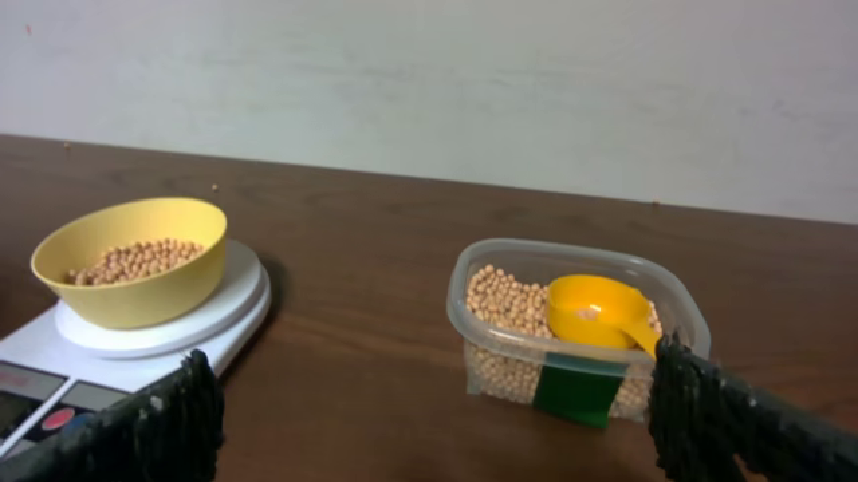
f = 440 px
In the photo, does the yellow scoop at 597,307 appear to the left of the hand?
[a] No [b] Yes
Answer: a
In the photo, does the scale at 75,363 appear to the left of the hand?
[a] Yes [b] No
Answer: a
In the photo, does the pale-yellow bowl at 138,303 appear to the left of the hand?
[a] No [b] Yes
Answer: b
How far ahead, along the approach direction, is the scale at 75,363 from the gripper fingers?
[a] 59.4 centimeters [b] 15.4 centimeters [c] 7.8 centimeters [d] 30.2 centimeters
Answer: b
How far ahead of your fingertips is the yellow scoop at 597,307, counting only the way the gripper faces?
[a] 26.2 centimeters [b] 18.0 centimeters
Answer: b
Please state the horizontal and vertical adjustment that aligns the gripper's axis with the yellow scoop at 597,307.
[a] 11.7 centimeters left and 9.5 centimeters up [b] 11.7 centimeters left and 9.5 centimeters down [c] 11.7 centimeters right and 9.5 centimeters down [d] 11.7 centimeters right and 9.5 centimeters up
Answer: c
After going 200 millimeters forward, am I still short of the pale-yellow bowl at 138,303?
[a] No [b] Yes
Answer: a
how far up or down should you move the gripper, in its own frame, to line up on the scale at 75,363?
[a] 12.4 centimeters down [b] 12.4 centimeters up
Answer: a
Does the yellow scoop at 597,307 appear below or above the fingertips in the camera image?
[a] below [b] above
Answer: b
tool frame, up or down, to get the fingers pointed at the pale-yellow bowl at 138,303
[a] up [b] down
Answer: b
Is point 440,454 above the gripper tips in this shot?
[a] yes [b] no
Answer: b
